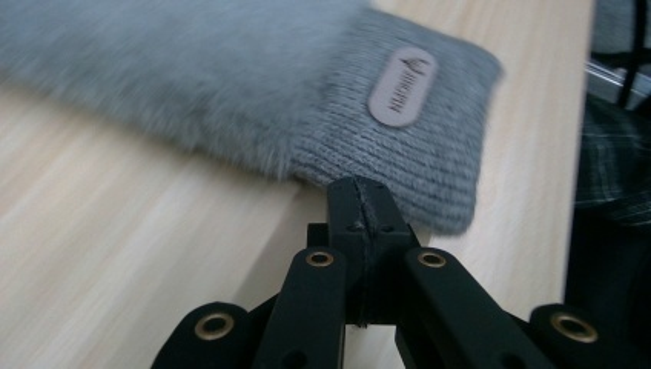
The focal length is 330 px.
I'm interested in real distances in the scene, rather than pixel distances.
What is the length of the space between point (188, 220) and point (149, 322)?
34 millimetres

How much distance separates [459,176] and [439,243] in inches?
1.13

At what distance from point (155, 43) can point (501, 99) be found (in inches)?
6.31

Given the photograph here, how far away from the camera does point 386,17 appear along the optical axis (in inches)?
6.49

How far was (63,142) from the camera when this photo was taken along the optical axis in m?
0.122

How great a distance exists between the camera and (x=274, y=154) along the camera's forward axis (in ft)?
0.416

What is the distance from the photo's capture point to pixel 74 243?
10.9cm

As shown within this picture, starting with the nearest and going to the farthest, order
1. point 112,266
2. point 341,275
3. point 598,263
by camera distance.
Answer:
point 341,275 < point 112,266 < point 598,263

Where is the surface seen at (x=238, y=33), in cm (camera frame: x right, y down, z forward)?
(-3.8, -6.6, 14.5)

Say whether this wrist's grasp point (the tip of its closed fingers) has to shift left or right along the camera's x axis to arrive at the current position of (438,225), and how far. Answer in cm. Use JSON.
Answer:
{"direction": "right", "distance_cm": 3.2}

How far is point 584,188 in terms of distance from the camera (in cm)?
26.2

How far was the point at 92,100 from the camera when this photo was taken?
0.129 m

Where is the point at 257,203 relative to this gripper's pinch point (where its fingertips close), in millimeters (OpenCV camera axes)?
(-35, 0, 10)

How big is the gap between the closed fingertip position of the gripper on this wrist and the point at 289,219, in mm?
25

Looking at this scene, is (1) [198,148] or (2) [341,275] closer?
(2) [341,275]

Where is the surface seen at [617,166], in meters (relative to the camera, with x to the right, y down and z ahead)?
(0.234, -0.014, 0.265)

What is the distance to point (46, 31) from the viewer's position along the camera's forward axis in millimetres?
138

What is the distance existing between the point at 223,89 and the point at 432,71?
9.2 cm

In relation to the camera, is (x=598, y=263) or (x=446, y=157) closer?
(x=446, y=157)

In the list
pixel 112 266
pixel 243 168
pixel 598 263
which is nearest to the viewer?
pixel 112 266

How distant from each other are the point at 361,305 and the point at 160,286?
6.9 centimetres

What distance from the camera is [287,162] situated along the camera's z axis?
5.00 inches

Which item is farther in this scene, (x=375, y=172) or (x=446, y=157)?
(x=446, y=157)

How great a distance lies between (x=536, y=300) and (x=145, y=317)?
138 mm

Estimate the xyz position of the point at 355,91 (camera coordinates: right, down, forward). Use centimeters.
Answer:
(1.2, -3.9, 14.0)

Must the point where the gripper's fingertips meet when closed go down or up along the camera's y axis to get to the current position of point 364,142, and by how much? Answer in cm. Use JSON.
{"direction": "up", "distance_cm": 2.3}

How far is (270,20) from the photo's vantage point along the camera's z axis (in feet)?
0.502
